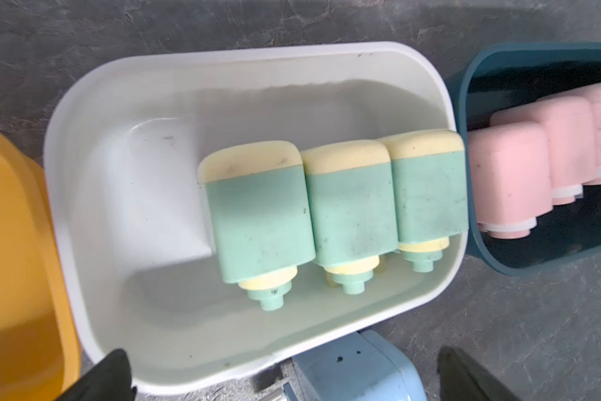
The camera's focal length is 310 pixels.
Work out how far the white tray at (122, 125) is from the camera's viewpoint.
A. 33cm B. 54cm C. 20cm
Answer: C.
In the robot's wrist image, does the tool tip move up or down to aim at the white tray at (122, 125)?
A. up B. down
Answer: A.
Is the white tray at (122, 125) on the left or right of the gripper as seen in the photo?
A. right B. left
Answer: B.
